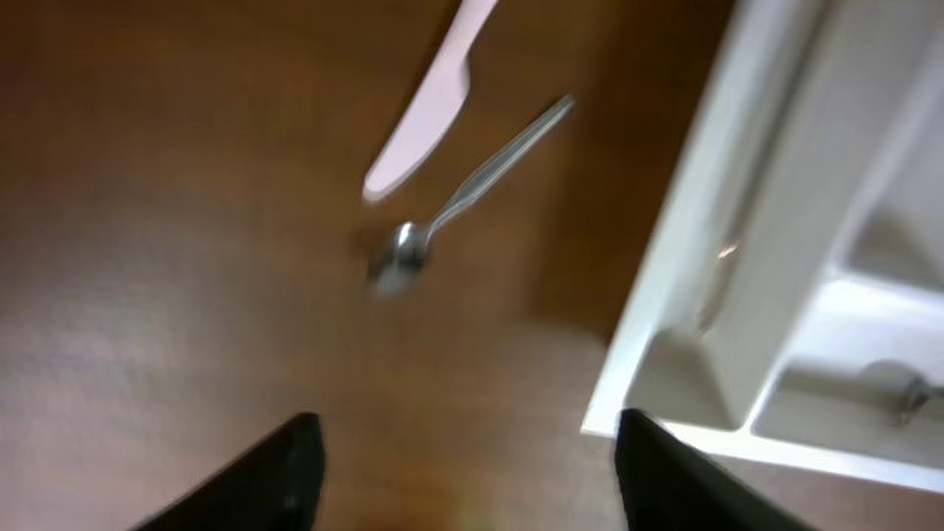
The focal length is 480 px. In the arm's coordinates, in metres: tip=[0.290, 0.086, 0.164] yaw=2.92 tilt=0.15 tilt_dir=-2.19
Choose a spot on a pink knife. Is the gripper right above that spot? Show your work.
Pink knife: at (434, 108)
Going straight down, the gripper lands at: (454, 228)
Error right in the image ≈ -0.010 m
Error up in the image ≈ 0.062 m
Image right, in the arm's axes = (cos(yaw), sin(yaw)) = (cos(2.92), sin(2.92)) = (-0.976, 0.220)
Image up, in the arm's axes = (-sin(yaw), cos(yaw)) = (-0.220, -0.976)
Move = error right × image right + error up × image up = -0.010 × (-0.976, 0.220) + 0.062 × (-0.220, -0.976) = (-0.004, -0.063) m
New position = tip + move = (0.290, 0.086) + (-0.004, -0.063) = (0.286, 0.023) m
Distance to move = √((-0.004)² + (-0.063)²) = 0.063 m
Lined up (within 0.02 m)? 0.063 ≥ 0.02, so no
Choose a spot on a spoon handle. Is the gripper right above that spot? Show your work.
Spoon handle: at (480, 182)
Going straight down, the gripper lands at: (454, 228)
Error right in the image ≈ 0.014 m
Error up in the image ≈ 0.026 m
Image right, in the arm's axes = (cos(yaw), sin(yaw)) = (cos(2.92), sin(2.92)) = (-0.976, 0.220)
Image up, in the arm's axes = (-sin(yaw), cos(yaw)) = (-0.220, -0.976)
Move = error right × image right + error up × image up = 0.014 × (-0.976, 0.220) + 0.026 × (-0.220, -0.976) = (-0.019, -0.022) m
New position = tip + move = (0.290, 0.086) + (-0.019, -0.022) = (0.271, 0.064) m
Distance to move = √((-0.019)² + (-0.022)²) = 0.029 m
Lined up (within 0.02 m)? 0.029 ≥ 0.02, so no
